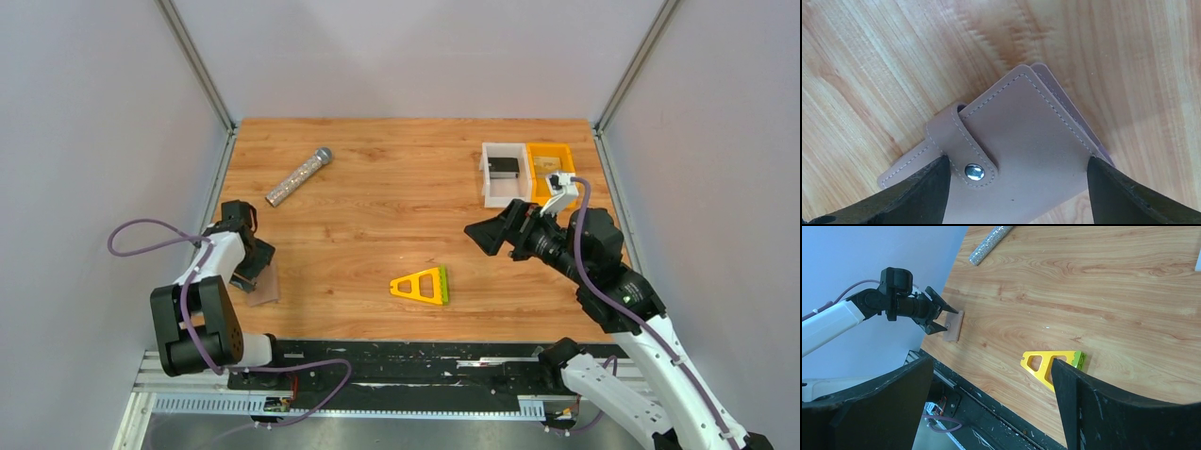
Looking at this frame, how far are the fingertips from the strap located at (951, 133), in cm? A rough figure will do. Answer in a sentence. From the fingertips, the distance to the strap located at (951, 133) comes to 4 centimeters.
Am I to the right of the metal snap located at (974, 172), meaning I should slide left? Yes.
